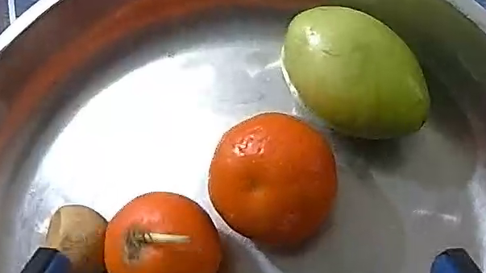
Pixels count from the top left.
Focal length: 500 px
(1) Shifting the green fruit @ 355,72 which way, left or right in the camera view, would widen the horizontal gap between it and the small brown fruit @ 79,240?
Solution: Right.
(2) If the arm reached for the image centre instead of the green fruit @ 355,72, which way would it need to shift to reach the green fruit @ 355,72, left or right?
Solution: Right.
(3) Turn the image upside down: which of the small brown fruit @ 79,240 or the green fruit @ 355,72 would now appear lower?
Solution: The green fruit.
